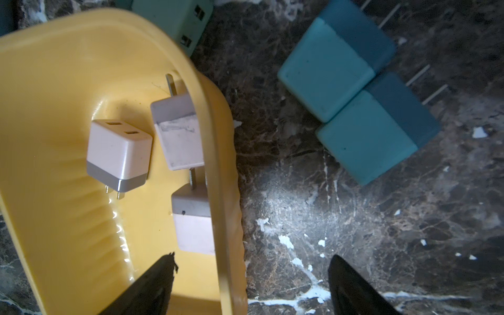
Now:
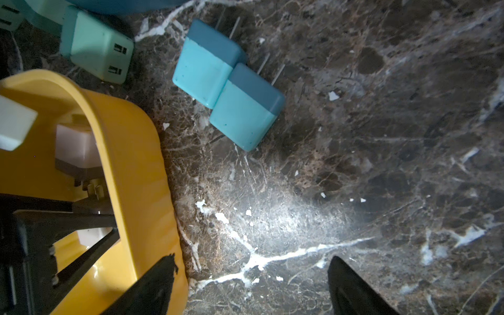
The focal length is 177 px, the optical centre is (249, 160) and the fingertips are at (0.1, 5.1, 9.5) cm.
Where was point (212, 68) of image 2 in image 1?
[349, 71]
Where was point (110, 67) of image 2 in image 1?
[183, 36]
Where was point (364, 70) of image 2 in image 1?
out of view
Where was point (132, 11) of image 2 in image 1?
out of view
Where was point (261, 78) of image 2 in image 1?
[416, 99]
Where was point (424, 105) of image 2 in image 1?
out of view
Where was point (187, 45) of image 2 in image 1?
[317, 31]
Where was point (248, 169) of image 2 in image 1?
[335, 196]
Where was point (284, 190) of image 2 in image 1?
[375, 227]
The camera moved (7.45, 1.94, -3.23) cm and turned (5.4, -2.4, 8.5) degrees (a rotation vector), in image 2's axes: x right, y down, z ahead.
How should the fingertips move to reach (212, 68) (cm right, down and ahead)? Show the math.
Match in image 1: (349, 71)
Lens distortion: small
With the camera's turn undone = (349, 71) rotated by (-5.4, 2.4, -8.5) degrees = (341, 75)
Parallax in x = 341 - 212 = 129 px
Pixels from centre = 341 - 249 = 92 px
Depth = (focal length · move right - pixels from centre · move ahead) / parallax = (177 · 7.45 - 92 · (-3.23)) / 129 = (1318.65 - (-297.16)) / 129 = 1615.81 / 129 = 12.5 cm
Right of the camera ≈ -2.6 cm
Down from the camera ≈ -6.1 cm
From the fingertips = (right, down, depth) - fingertips = (-2.6, -6.1, 12.5) - (0.1, 5.1, 9.5) = (-2.7, -11.2, 3.0) cm
Between the fingers? no
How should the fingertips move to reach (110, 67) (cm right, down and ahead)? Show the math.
Match in image 1: (183, 36)
Lens distortion: small
With the camera's turn undone = (183, 36) rotated by (-5.4, 2.4, -8.5) degrees = (180, 71)
Parallax in x = 180 - 110 = 70 px
Pixels from centre = 180 - 249 = -69 px
Depth = (focal length · move right - pixels from centre · move ahead) / parallax = (177 · 7.45 - (-69) · (-3.23)) / 70 = (1318.65 - 222.87) / 70 = 1095.78 / 70 = 15.7 cm
Right of the camera ≈ -12.3 cm
Down from the camera ≈ -7.7 cm
From the fingertips = (right, down, depth) - fingertips = (-12.3, -7.7, 15.7) - (0.1, 5.1, 9.5) = (-12.4, -12.8, 6.2) cm
Between the fingers? no
